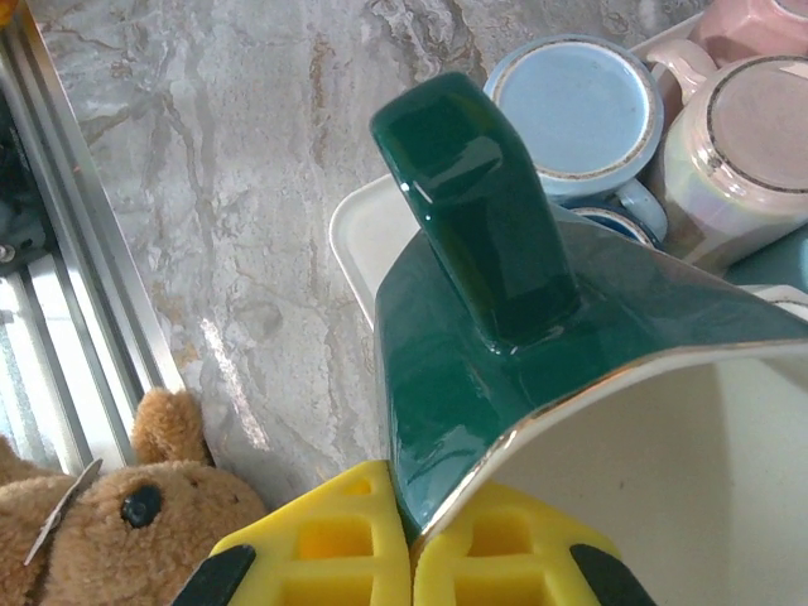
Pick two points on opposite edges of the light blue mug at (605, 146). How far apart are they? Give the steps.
Real span ≈ 13.5 cm
Endpoints: (542, 39), (660, 240)
Apparent span = √((660 - 542)² + (240 - 39)²) = 233 px
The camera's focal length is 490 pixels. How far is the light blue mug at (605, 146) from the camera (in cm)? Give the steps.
Distance from the camera = focal length · real span / apparent span = 490 · 13.5 / 233 = 28.4 cm
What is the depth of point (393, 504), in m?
0.075
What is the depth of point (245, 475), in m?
0.337
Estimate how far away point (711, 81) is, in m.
0.240
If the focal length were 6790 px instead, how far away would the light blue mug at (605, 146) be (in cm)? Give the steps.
Distance from the camera = focal length · real span / apparent span = 6790 · 13.5 / 233 = 393.4 cm
